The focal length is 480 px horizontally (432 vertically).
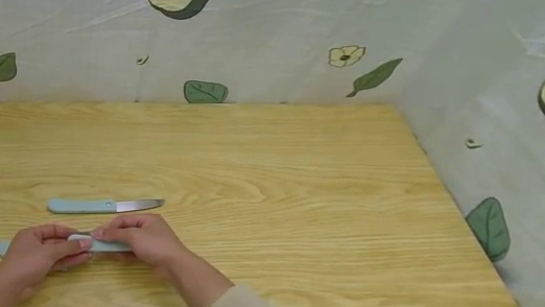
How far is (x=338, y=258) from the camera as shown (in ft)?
2.38

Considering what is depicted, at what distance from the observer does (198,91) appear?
807 millimetres

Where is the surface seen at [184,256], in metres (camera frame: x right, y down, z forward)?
(-0.095, 0.127, 0.531)

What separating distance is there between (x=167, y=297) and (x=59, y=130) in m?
0.33

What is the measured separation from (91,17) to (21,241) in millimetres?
341

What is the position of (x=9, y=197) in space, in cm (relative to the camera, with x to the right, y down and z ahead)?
(-36.6, 7.3, 61.8)

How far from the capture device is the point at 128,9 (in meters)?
0.61

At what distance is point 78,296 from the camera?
0.57 m

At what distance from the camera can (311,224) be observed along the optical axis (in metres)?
0.75

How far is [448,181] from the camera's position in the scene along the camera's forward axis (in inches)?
33.80

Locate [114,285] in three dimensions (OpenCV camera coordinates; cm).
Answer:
(-19.6, 19.0, 59.2)

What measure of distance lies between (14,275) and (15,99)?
0.39 m

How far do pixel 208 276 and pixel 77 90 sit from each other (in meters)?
0.42

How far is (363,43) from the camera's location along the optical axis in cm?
79.2

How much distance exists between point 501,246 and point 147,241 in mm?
497

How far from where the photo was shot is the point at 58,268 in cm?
54.9

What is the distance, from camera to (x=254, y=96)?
0.86 metres
